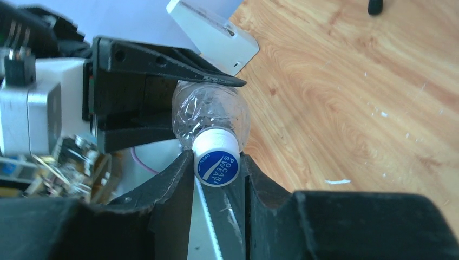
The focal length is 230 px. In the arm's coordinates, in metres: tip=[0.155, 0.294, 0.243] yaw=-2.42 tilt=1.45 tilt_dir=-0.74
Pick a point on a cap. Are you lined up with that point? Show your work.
Cap: at (215, 144)
Spot straight below the gripper: (217, 156)
Error right in the picture ≈ 0.008 m
Error up in the picture ≈ 0.002 m
Picture right, in the arm's axes = (cos(yaw), sin(yaw)) = (cos(-2.42), sin(-2.42)) = (-0.751, -0.661)
Picture up, in the arm's axes = (-sin(yaw), cos(yaw)) = (0.661, -0.751)
Move = error right * picture right + error up * picture up = 0.008 * (-0.751, -0.661) + 0.002 * (0.661, -0.751) = (-0.005, -0.007) m
New position = tip + move = (0.155, 0.294) + (-0.005, -0.007) = (0.150, 0.287) m
Distance to move = sqrt((-0.005)^2 + (-0.007)^2) = 0.009 m
Lined up (within 0.02 m)? 0.009 < 0.02, so yes
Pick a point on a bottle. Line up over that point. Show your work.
Bottle: at (211, 115)
Spot straight below the gripper: (217, 156)
Error right in the picture ≈ -0.009 m
Error up in the picture ≈ 0.038 m
Picture right, in the arm's axes = (cos(yaw), sin(yaw)) = (cos(-2.42), sin(-2.42)) = (-0.751, -0.661)
Picture up, in the arm's axes = (-sin(yaw), cos(yaw)) = (0.661, -0.751)
Move = error right * picture right + error up * picture up = -0.009 * (-0.751, -0.661) + 0.038 * (0.661, -0.751) = (0.032, -0.023) m
New position = tip + move = (0.155, 0.294) + (0.032, -0.023) = (0.187, 0.271) m
Distance to move = sqrt(0.032^2 + (-0.023)^2) = 0.039 m
Lined up before moving (within 0.02 m)? 0.039 >= 0.02, so no
